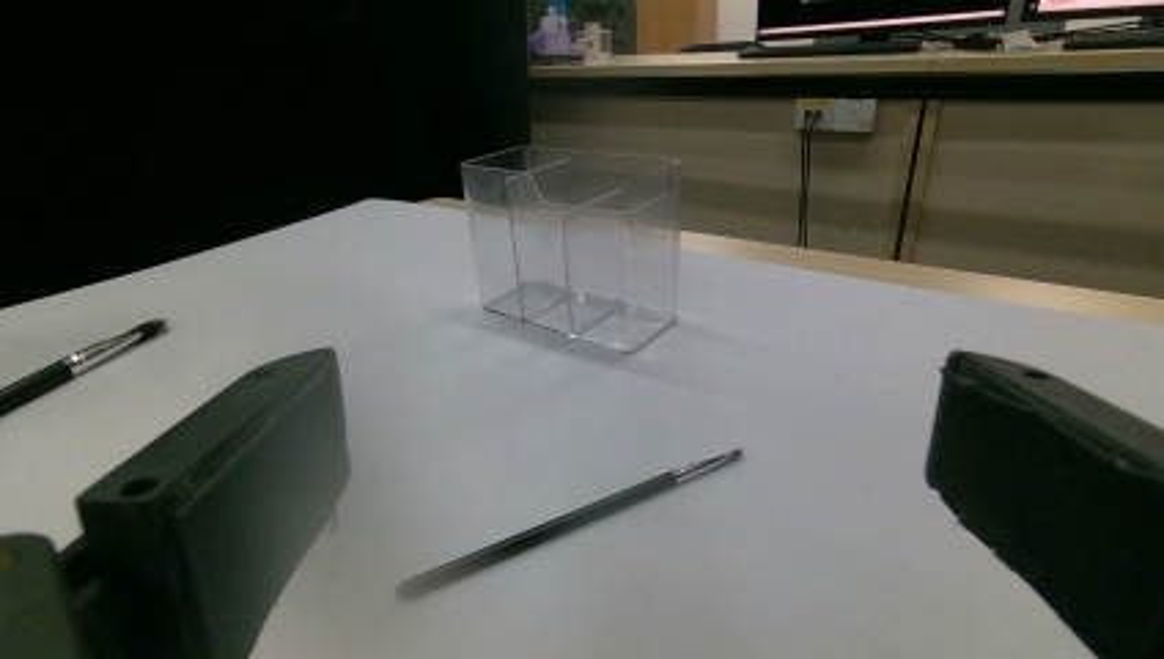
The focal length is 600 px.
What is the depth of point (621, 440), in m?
0.275
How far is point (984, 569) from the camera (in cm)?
19.8
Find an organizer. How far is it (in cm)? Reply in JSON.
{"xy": [572, 210], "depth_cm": 32.4}
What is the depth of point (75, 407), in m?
0.331
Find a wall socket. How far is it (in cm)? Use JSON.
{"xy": [846, 113], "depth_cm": 135.0}
